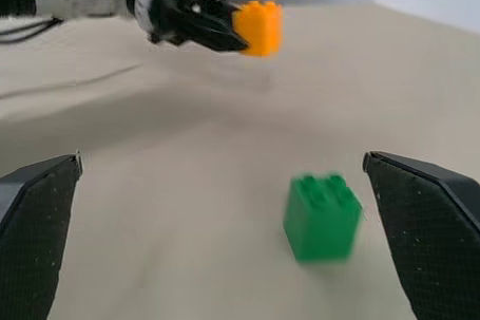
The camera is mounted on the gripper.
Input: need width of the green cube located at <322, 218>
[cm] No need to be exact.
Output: 4
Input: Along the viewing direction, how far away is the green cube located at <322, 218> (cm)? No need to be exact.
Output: 22
